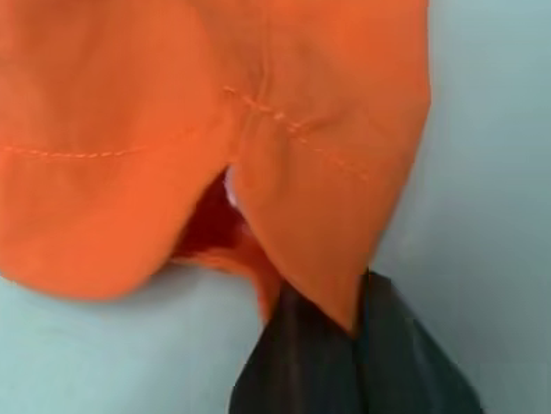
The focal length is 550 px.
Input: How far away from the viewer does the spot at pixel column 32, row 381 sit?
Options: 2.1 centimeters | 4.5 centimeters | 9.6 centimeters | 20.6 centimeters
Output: 9.6 centimeters
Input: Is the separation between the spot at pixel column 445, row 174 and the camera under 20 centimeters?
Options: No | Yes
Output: Yes
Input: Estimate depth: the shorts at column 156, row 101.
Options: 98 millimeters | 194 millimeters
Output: 98 millimeters
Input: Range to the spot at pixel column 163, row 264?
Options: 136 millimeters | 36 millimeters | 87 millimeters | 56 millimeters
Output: 87 millimeters
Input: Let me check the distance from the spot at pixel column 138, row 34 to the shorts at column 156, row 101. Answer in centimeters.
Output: 1.3 centimeters
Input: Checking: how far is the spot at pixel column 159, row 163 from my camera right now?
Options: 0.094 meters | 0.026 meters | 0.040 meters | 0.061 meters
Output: 0.094 meters
